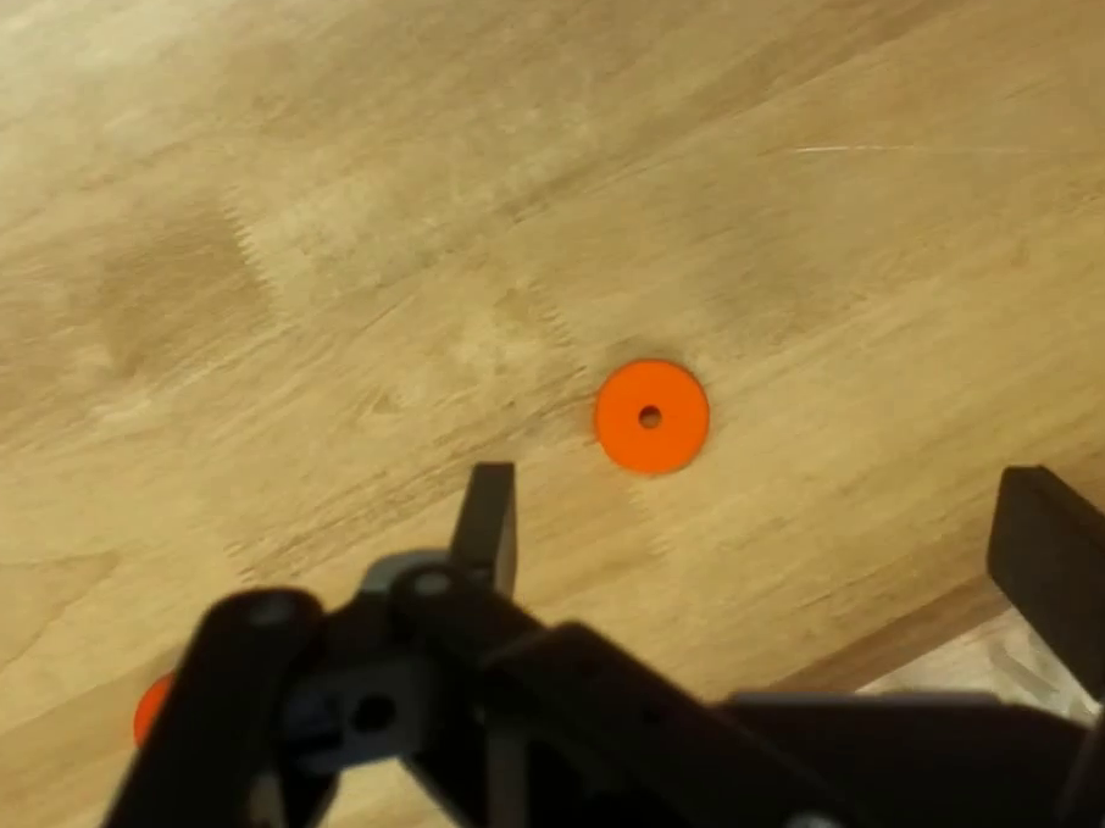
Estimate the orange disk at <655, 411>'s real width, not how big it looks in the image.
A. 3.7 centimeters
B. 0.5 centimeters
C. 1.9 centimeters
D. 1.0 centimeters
A. 3.7 centimeters
